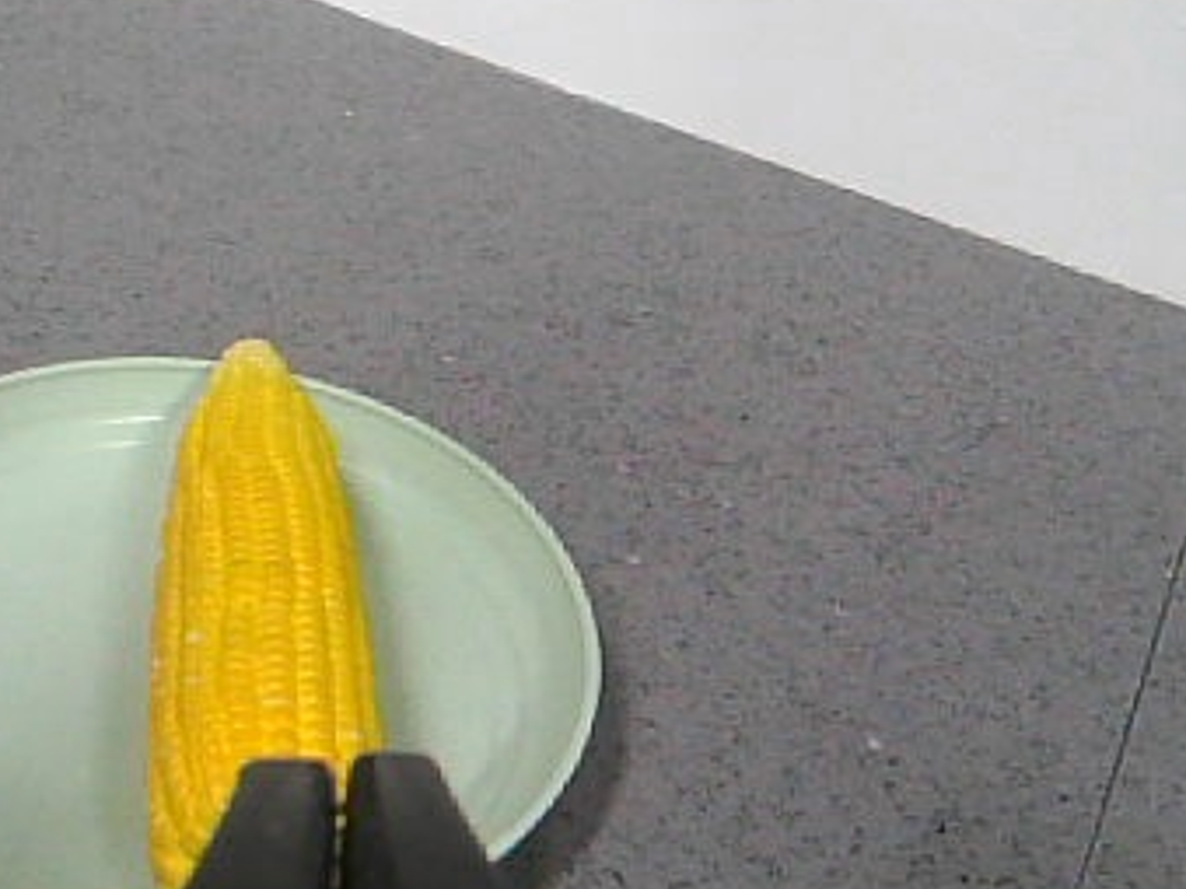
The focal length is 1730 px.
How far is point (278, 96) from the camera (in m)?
0.67
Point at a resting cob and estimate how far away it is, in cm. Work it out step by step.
Position in the image: (264, 673)
Edges: (155, 617), (365, 617)
Span in pixels = 365 − 155 = 210 px
Actual span ≈ 4.6 cm
Distance = focal length × actual span / span in pixels = 1730 × 4.6 / 210 = 37.9 cm
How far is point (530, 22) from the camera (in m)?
0.72
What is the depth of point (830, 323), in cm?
56.6
